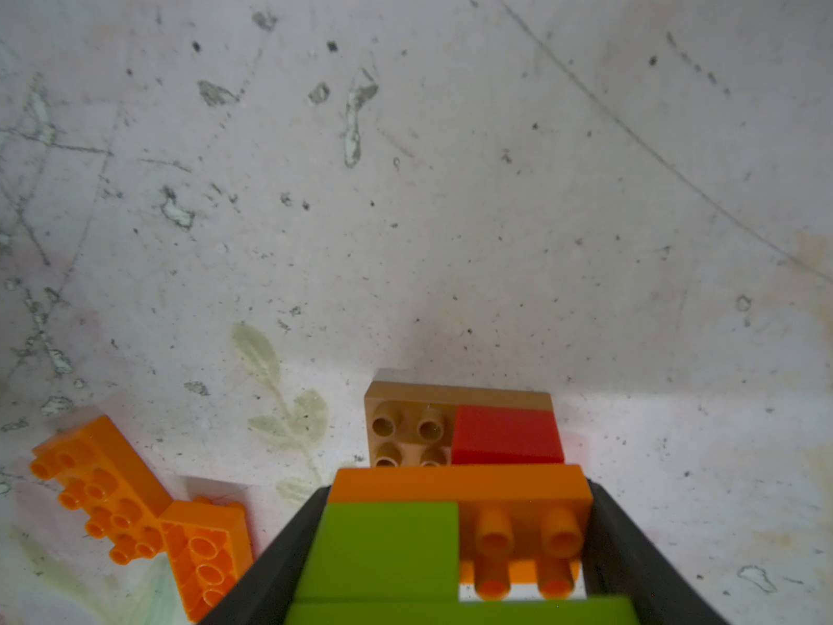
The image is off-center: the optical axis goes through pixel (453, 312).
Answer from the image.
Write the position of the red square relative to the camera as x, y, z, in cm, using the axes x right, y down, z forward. (1.5, 3.6, 10.5)
